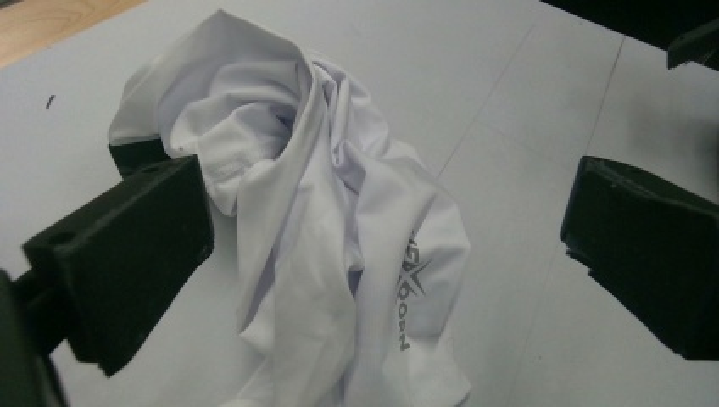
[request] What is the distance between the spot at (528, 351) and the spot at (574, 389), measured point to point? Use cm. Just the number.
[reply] 2.9
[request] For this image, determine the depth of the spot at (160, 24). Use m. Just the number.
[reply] 0.315
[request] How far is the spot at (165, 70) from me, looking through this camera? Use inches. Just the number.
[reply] 6.9
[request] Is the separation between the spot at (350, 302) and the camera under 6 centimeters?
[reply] no
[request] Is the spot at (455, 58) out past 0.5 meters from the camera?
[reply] no
